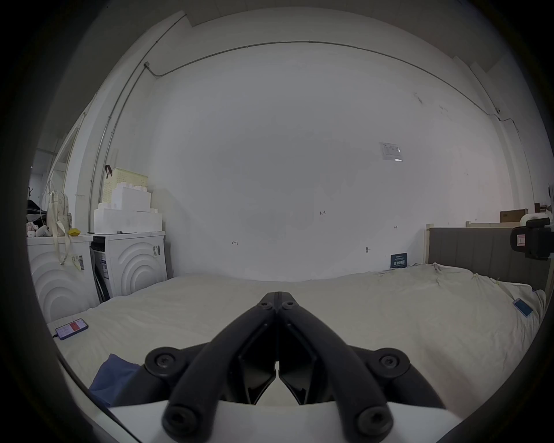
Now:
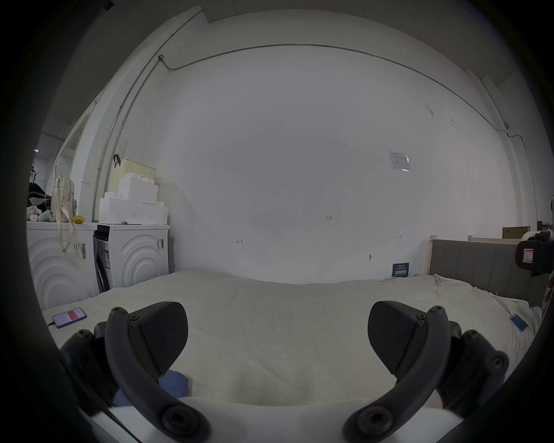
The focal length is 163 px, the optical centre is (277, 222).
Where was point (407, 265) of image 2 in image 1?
[405, 255]
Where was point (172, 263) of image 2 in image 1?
[170, 269]
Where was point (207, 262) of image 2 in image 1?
[204, 265]
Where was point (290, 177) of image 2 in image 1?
[281, 175]
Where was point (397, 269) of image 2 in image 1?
[395, 260]
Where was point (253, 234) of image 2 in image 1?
[248, 234]
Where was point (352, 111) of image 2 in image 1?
[339, 105]
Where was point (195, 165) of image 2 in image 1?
[186, 170]
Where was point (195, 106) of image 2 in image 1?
[182, 111]
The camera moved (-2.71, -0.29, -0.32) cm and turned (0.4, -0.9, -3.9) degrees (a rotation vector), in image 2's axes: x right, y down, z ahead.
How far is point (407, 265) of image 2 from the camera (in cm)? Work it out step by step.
Same point in image 1: (405, 255)
Lens distortion: too large to triangulate
Estimated depth ≈ 103.8 cm
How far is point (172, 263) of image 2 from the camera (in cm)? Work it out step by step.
Same point in image 1: (170, 269)
Lens distortion: too large to triangulate
Estimated depth ≈ 123.4 cm
